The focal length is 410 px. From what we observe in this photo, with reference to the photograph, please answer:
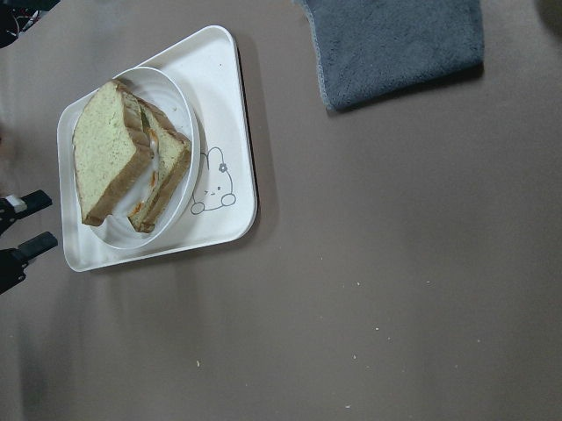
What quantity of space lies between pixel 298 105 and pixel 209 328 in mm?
234

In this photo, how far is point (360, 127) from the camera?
0.334 meters

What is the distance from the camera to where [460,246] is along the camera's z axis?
288 millimetres

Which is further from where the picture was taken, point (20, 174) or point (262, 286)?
point (20, 174)

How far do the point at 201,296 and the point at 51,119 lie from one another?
37.6 cm

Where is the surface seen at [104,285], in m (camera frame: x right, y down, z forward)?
(-0.218, 0.094, 0.500)

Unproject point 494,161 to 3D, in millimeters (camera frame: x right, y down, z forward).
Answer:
(147, -33, 280)

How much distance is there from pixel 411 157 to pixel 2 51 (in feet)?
2.366

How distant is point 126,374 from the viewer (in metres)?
0.469

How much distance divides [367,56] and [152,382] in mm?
396

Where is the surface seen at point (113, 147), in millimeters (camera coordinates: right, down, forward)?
(-171, -62, 412)

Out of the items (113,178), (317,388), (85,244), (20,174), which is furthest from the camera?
(20,174)

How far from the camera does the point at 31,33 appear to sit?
0.633m

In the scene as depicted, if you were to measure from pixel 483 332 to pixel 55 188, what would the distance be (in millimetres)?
556

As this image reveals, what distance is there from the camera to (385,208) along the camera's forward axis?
0.318 m

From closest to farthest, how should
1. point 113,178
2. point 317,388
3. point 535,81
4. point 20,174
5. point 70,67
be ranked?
1. point 535,81
2. point 317,388
3. point 113,178
4. point 70,67
5. point 20,174

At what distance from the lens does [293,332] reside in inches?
14.00

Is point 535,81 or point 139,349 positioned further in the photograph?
point 139,349

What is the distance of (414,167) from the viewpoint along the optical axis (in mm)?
308

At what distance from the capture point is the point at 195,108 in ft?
1.418

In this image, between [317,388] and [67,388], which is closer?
[317,388]

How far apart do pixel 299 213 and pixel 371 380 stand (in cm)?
14.7

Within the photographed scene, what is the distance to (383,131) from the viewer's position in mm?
323
